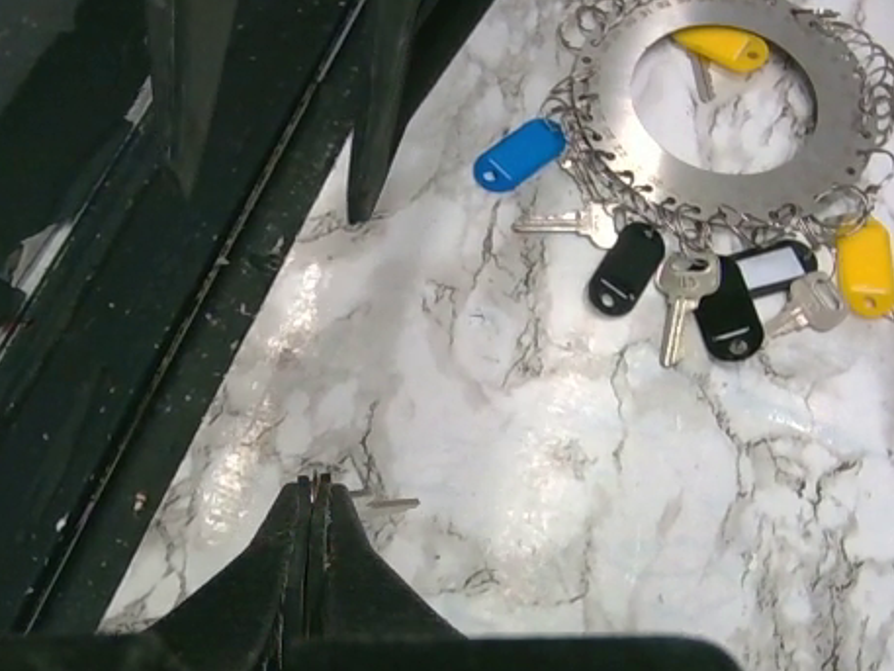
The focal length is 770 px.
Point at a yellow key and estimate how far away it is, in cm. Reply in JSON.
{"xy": [865, 261], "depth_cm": 32.7}
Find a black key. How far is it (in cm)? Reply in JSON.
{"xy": [626, 268], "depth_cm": 32.5}
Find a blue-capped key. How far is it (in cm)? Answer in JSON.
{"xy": [535, 143], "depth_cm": 34.9}
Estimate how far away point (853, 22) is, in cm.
38.2
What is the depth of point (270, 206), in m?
0.345
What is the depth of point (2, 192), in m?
0.341
